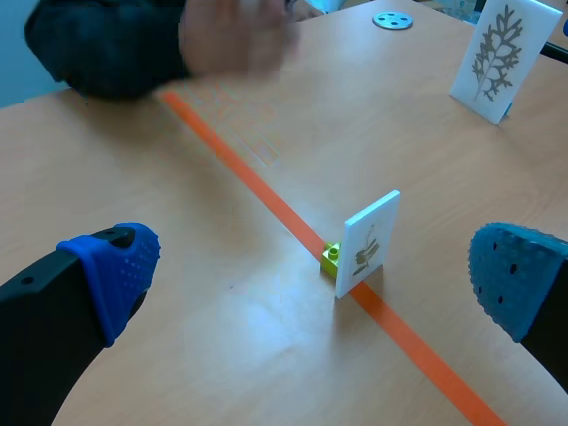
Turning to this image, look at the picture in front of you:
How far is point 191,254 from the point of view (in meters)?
0.368

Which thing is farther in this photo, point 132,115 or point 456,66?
point 456,66

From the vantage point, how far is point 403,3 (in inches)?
29.09

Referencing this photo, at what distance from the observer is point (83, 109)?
0.516 meters

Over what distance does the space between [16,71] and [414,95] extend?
2.721 feet

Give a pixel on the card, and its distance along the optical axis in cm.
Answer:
[372, 239], 32.2 cm

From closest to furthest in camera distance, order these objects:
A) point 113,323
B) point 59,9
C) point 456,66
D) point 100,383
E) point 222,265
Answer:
point 113,323 → point 100,383 → point 222,265 → point 59,9 → point 456,66

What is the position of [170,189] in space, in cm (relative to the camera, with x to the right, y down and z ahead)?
(-12.2, -2.5, 42.2)

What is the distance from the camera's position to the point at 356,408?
281 mm

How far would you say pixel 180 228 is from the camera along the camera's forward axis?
389 millimetres

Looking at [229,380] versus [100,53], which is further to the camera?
[100,53]

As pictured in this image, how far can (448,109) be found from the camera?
20.55 inches

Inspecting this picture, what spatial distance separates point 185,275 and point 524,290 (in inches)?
11.95

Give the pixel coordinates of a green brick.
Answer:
[331, 259]

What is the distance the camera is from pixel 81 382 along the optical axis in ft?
0.954

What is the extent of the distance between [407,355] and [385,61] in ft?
1.491

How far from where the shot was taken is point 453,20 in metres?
0.692

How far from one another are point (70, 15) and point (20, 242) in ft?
0.883

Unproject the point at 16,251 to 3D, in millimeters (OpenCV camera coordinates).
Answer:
(-254, 37, 368)
